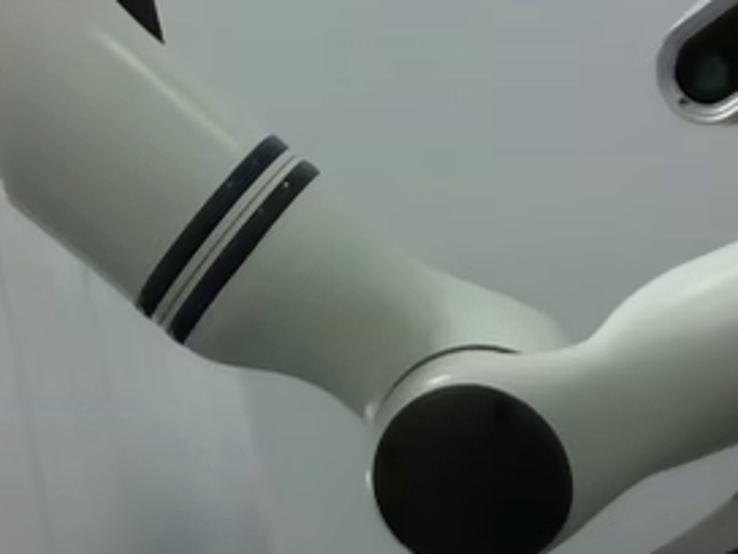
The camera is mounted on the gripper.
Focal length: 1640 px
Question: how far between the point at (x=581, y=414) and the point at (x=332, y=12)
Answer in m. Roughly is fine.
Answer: 0.36

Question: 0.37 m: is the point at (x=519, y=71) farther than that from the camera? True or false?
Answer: true

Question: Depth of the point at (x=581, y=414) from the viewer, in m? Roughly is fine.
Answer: 0.47

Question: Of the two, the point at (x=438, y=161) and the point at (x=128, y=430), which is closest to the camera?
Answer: point at (x=438, y=161)

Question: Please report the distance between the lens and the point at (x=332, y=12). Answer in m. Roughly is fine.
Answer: 0.78

